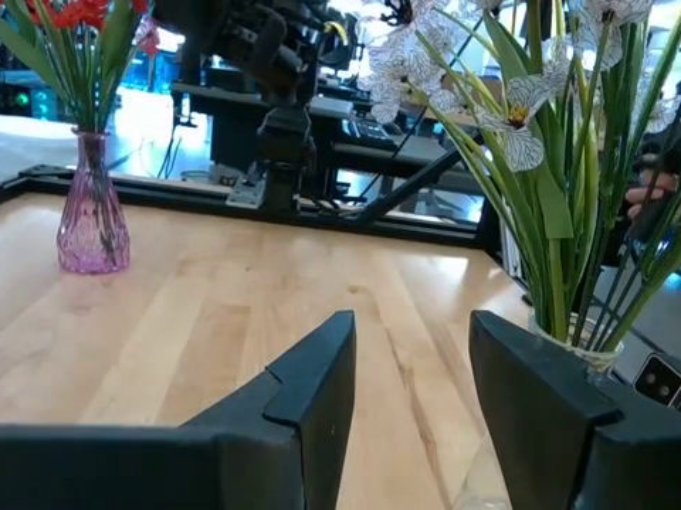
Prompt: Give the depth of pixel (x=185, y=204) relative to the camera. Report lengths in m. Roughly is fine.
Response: 0.74

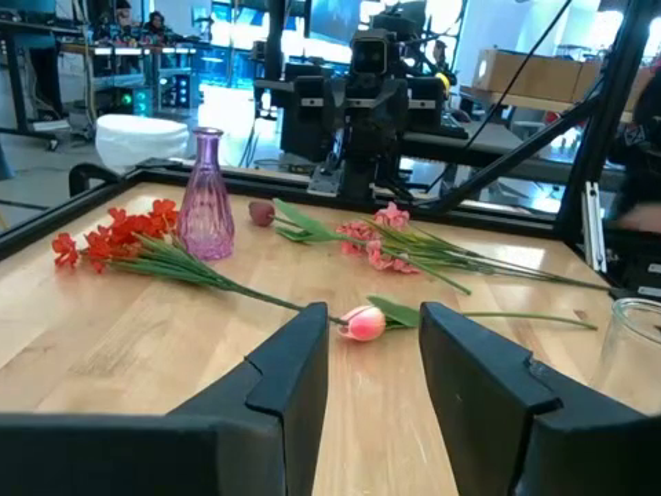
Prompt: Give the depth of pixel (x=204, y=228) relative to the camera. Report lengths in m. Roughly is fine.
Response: 0.53

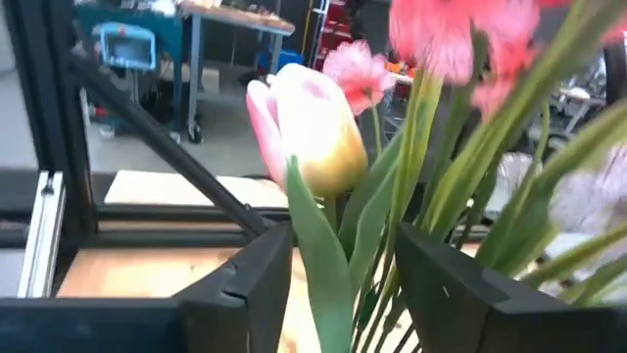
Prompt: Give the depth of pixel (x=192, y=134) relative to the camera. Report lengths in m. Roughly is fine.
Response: 2.19

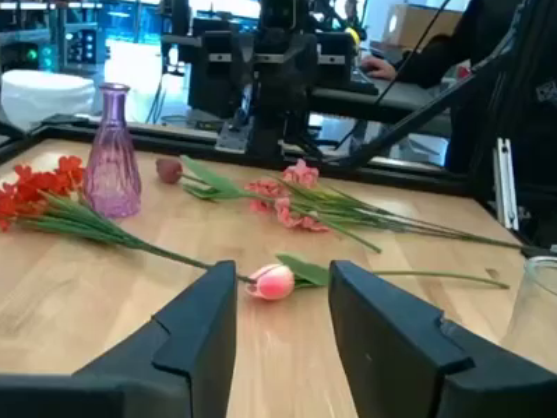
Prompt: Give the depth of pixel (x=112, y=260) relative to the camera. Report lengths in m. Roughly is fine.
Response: 0.43

